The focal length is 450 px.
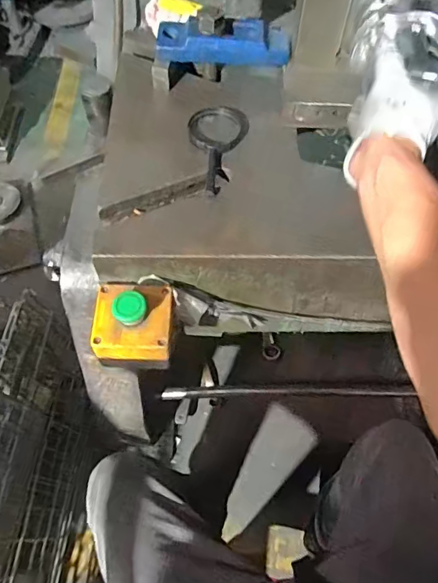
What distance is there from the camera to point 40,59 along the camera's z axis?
1.711m

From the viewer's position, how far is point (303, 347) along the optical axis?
1172mm

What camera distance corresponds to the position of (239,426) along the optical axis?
112.5 cm

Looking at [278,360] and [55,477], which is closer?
[55,477]

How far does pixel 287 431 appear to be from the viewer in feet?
3.673

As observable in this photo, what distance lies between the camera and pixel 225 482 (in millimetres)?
1068

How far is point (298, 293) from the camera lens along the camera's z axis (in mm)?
534

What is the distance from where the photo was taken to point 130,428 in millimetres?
890

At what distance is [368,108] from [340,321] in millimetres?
281

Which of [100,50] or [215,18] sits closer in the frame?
[215,18]

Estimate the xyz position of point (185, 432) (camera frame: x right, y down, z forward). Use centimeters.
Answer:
(-8.3, 34.6, 111.5)

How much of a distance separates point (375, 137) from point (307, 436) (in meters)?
0.890

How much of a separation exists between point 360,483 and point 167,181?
1.578ft

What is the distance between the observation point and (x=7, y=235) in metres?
1.347

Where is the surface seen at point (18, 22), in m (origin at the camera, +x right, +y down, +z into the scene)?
(-0.717, -0.967, 1.628)

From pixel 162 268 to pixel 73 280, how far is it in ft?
0.756

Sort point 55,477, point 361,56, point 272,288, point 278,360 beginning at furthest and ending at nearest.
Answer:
1. point 278,360
2. point 55,477
3. point 272,288
4. point 361,56

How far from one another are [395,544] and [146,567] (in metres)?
0.290

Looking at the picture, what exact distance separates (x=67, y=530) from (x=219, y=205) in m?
0.786

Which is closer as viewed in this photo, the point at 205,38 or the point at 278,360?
the point at 205,38

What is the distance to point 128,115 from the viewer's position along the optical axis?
554 mm

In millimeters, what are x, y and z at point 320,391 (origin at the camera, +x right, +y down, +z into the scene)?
(205, 203, 919)

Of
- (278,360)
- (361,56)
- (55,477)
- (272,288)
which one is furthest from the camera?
(278,360)
